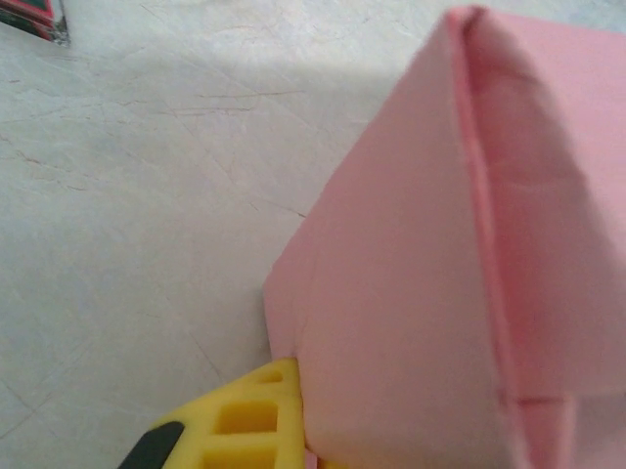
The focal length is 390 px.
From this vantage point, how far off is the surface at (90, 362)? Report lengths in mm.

103 mm

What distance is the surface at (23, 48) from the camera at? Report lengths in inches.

5.0 in

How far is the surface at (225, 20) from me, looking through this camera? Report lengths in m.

0.167 m

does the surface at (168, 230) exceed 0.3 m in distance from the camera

No

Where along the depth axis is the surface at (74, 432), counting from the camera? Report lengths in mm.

96 mm

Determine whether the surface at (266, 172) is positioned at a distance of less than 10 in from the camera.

Yes

